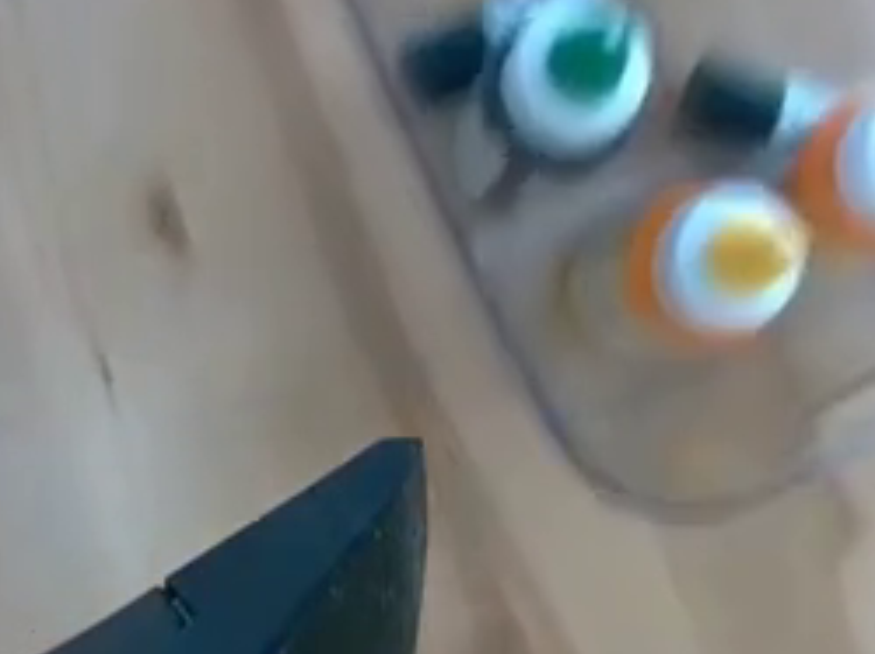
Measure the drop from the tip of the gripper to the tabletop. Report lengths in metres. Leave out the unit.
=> 0.21
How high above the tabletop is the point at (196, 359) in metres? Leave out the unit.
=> 0.00
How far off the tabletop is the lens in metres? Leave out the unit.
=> 0.31
